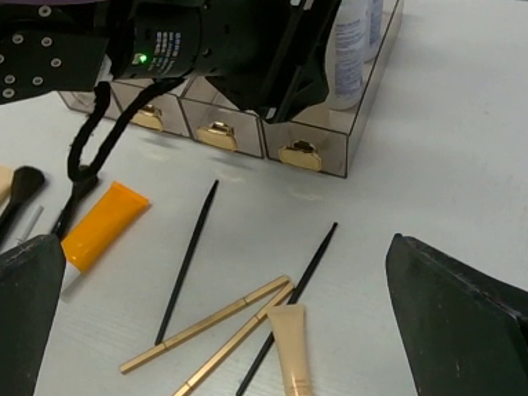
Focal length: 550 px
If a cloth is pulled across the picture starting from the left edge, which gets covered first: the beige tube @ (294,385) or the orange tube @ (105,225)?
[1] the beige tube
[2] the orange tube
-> 2
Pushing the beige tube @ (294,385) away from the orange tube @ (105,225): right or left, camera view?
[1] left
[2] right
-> 2
